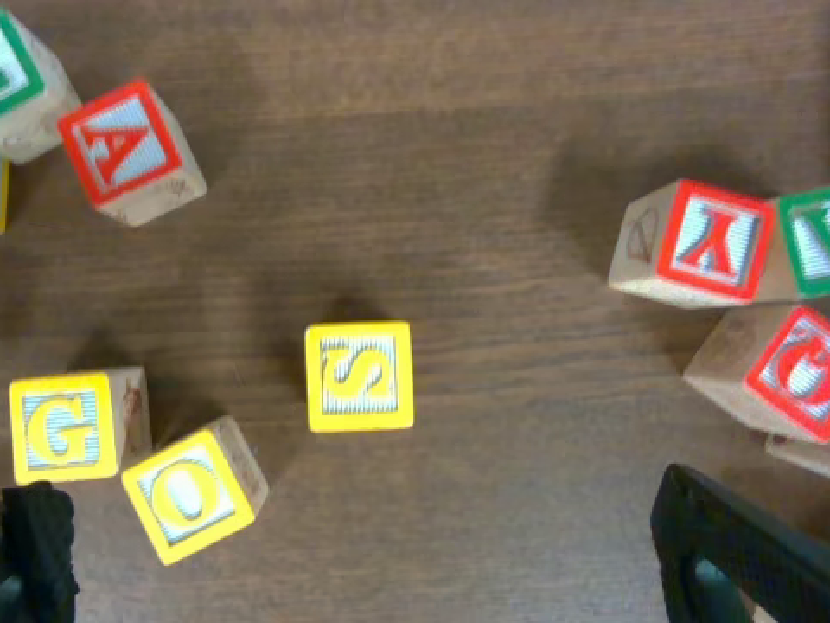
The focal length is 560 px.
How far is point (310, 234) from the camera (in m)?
0.200
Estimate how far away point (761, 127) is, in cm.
19.8
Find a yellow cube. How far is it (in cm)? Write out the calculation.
Position in the image: (357, 352)
Endpoints: (357, 322), (361, 429)
Size in pixels = √((361 − 357)² + (429 − 322)²) = 107 px
Actual size ≈ 3.1 cm
Distance = focal length × actual size ÷ size in pixels = 560 × 3.1 ÷ 107 = 16.2 cm
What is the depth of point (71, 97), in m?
0.189
